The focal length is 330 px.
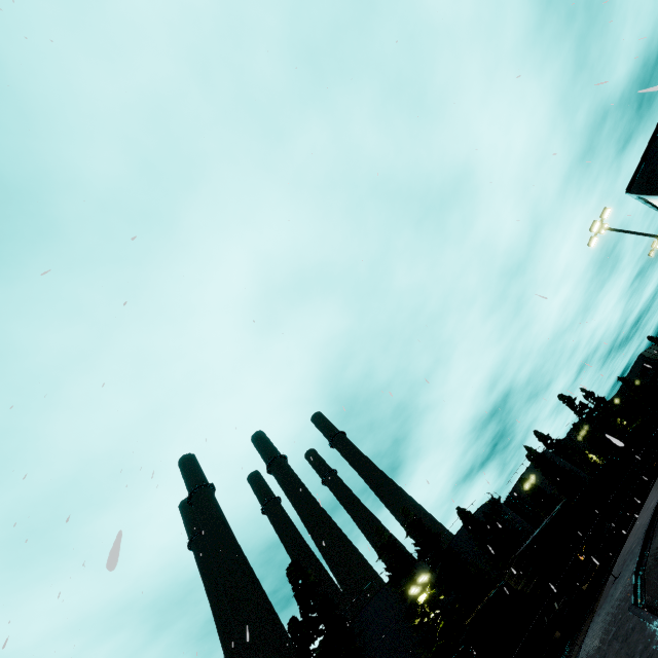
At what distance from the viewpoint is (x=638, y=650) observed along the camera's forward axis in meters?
10.4

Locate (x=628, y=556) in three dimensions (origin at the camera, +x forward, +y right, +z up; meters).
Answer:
(22.41, 20.41, -15.51)

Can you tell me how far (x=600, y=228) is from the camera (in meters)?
21.2

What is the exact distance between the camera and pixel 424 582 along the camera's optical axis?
1248 inches

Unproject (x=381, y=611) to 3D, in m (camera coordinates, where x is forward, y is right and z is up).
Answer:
(34.66, 5.58, -29.73)

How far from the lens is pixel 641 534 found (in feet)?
76.4

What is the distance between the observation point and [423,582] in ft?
102

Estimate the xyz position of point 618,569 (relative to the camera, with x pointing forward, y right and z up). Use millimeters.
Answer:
(23156, 20370, -16897)

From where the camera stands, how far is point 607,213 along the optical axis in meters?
20.9

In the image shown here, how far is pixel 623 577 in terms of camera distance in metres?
19.9

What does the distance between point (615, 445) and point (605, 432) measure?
1434 centimetres

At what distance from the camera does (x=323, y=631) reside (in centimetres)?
2997

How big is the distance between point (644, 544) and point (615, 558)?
10.4 m

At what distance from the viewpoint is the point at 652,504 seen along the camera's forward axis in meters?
27.0
